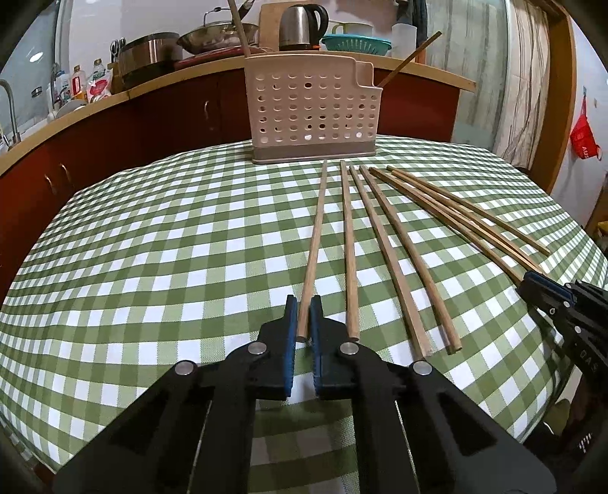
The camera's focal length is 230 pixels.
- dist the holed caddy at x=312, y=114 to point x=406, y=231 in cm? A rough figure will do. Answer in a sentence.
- It comes to 19 centimeters.
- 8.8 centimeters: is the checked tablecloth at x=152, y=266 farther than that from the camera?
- Yes.
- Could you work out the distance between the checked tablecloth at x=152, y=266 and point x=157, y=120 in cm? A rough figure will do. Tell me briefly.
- Looks like 72 centimeters.
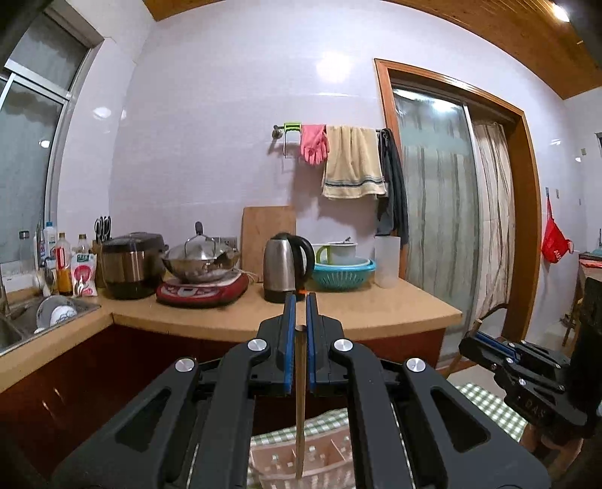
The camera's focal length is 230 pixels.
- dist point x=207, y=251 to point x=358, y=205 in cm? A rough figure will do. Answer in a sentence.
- It comes to 74 centimeters.
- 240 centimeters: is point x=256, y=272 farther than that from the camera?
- No.
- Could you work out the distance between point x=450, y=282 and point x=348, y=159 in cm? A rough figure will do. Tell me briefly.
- Looks like 117 centimeters.
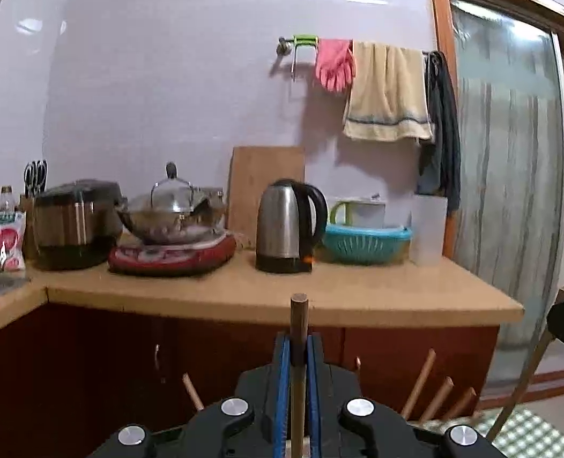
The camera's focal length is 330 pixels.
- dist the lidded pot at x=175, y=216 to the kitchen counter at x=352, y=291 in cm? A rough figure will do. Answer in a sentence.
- It comes to 46 centimeters.
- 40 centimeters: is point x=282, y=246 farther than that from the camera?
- Yes.
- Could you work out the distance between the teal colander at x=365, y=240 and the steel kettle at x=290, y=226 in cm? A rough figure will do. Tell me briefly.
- Looks like 21 centimeters.
